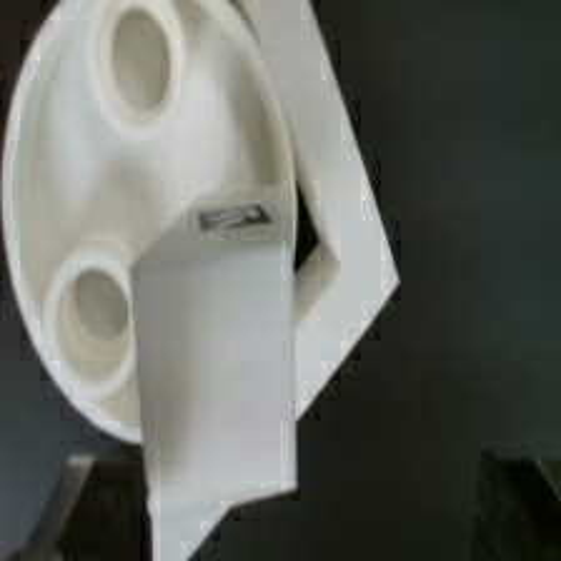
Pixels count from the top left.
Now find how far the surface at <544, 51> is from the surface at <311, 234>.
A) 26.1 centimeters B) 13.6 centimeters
B) 13.6 centimeters
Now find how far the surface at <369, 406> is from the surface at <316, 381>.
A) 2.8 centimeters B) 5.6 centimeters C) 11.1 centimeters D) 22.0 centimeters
B) 5.6 centimeters
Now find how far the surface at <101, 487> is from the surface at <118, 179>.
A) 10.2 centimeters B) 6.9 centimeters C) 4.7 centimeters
A) 10.2 centimeters
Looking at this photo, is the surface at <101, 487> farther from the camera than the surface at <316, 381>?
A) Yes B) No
B) No
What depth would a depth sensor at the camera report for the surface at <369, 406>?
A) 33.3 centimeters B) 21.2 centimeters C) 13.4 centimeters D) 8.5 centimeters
B) 21.2 centimeters
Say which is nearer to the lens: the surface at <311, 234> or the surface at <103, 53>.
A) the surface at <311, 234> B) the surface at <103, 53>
B) the surface at <103, 53>
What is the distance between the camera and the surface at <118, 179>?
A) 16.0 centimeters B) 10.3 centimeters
A) 16.0 centimeters
